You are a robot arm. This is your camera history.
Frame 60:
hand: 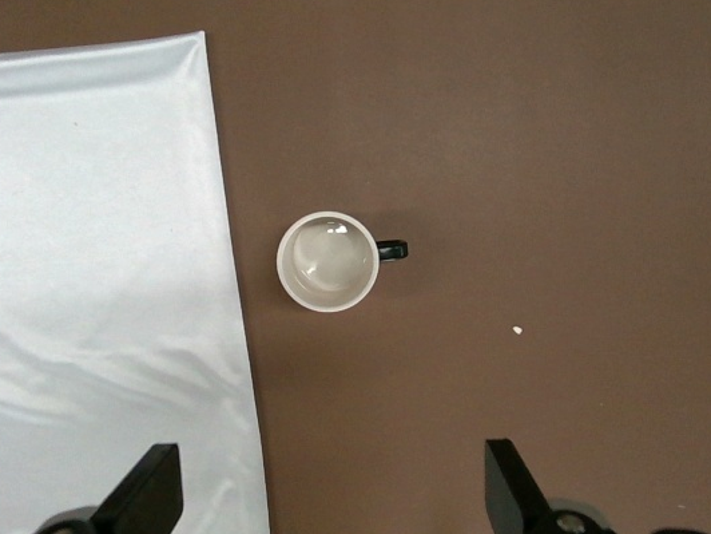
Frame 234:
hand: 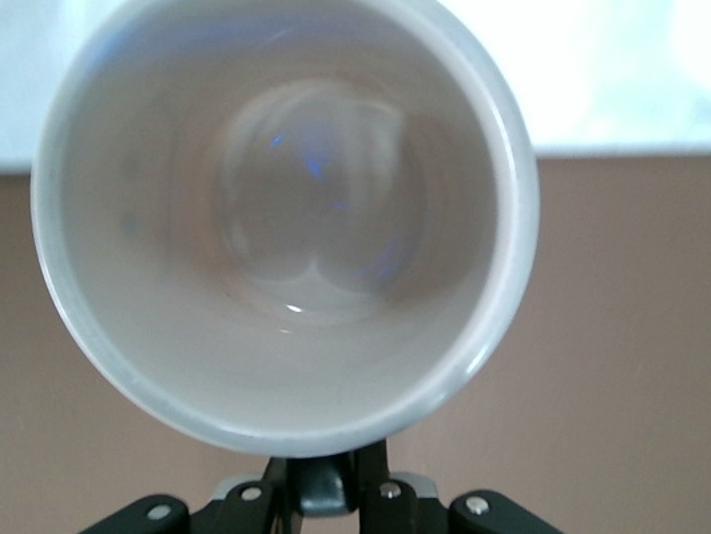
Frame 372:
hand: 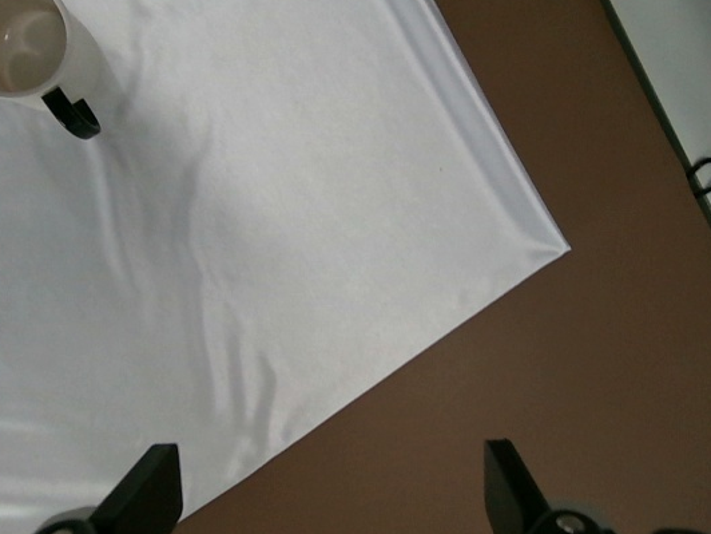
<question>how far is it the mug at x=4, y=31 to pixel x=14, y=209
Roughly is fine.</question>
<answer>About 152 millimeters</answer>
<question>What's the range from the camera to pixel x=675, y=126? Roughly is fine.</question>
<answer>About 574 millimeters</answer>
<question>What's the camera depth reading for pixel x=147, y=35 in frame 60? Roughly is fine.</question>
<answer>About 541 millimeters</answer>
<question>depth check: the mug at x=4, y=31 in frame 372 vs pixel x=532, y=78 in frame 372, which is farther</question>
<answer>Pixel x=532, y=78 in frame 372</answer>
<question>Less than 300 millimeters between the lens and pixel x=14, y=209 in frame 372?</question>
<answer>No</answer>
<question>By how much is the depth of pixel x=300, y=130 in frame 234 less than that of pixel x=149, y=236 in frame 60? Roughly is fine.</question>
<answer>391 millimeters</answer>
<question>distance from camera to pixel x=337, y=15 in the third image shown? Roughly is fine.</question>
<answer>About 493 millimeters</answer>
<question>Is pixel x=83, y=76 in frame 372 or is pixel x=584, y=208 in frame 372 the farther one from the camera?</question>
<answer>Pixel x=584, y=208 in frame 372</answer>
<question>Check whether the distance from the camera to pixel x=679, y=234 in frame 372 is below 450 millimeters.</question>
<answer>No</answer>
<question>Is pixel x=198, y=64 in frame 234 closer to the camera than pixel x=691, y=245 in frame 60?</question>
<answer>Yes</answer>
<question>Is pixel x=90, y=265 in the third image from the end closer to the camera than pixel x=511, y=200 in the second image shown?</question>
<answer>No</answer>
